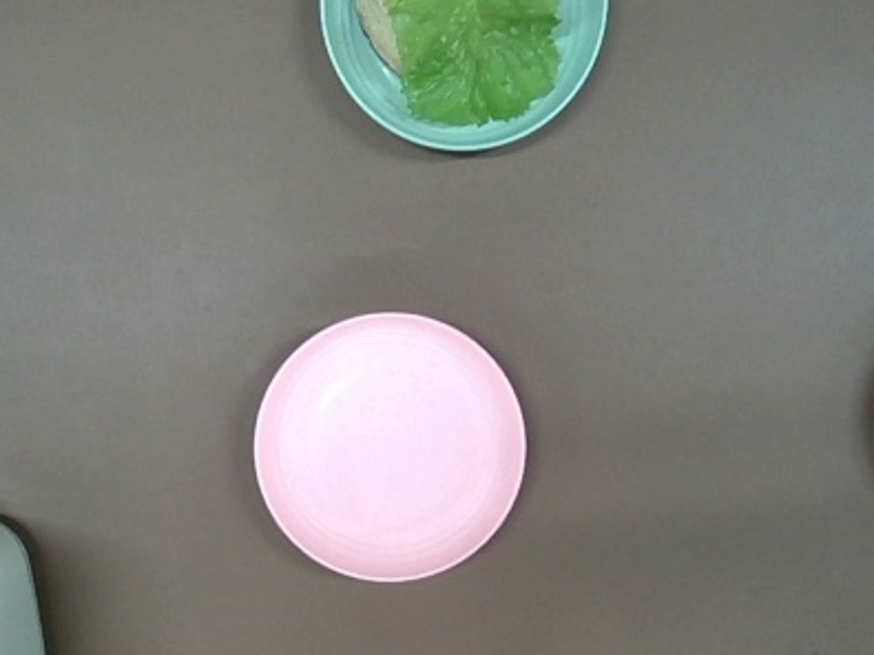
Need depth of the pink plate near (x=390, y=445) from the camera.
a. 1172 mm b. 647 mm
b. 647 mm
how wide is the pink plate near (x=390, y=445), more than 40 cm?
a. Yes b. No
b. No
